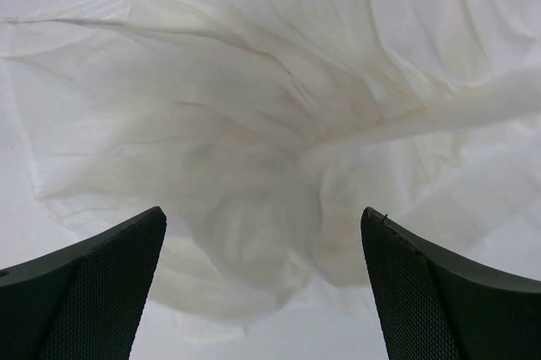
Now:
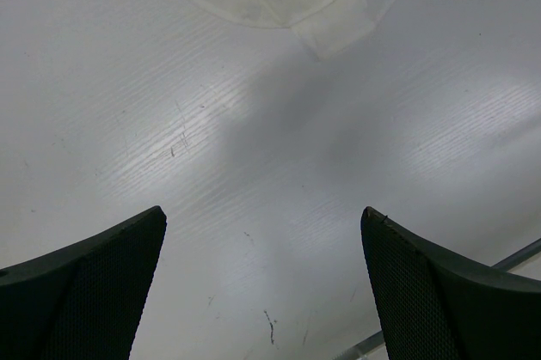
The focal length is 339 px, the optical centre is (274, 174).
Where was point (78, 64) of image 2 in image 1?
hidden
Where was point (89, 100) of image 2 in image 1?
hidden
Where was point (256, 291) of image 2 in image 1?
out of view
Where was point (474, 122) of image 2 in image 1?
hidden
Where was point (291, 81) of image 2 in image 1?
hidden
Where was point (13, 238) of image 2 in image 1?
out of view
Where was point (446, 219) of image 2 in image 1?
out of view
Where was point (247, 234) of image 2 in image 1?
out of view
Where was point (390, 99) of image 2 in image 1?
hidden
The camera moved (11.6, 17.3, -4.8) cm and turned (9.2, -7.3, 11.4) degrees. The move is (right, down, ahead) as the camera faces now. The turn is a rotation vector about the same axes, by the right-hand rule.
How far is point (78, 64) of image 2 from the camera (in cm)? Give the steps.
Match in image 1: hidden, so can't triangulate
Depth by eye ≈ 28.1 cm
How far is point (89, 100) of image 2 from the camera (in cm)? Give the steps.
Match in image 1: hidden, so can't triangulate
Depth by eye ≈ 28.7 cm
